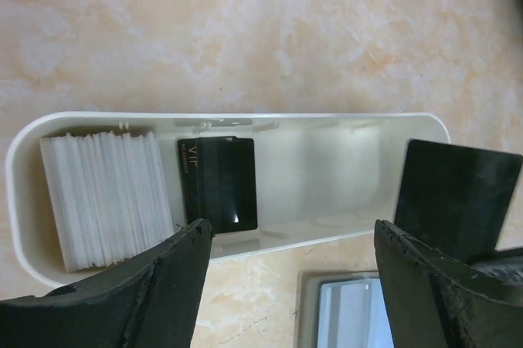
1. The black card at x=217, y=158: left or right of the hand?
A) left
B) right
A
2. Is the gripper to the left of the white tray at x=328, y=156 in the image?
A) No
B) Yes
B
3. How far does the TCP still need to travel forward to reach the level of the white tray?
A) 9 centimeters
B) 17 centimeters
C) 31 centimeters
B
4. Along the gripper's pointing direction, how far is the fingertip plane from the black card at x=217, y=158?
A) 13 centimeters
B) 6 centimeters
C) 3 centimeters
A
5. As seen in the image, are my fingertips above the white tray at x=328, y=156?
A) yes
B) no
B
